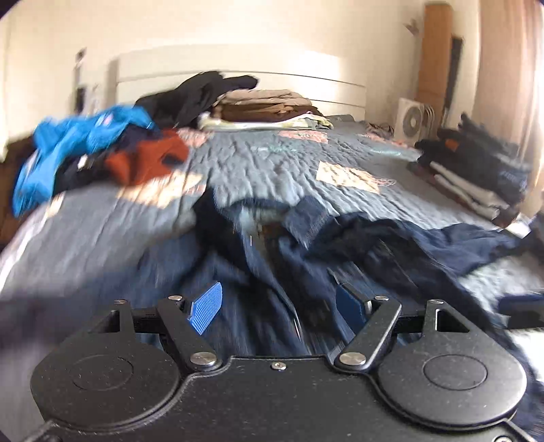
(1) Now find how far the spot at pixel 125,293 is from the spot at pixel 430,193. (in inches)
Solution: 31 in.
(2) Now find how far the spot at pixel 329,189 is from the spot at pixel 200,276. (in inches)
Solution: 17 in.
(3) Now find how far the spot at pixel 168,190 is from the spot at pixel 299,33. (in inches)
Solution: 57 in.
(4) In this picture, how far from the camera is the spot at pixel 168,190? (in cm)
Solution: 56 cm.
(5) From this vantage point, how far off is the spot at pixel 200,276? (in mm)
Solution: 291 mm.
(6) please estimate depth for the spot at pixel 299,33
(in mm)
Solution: 1316 mm.
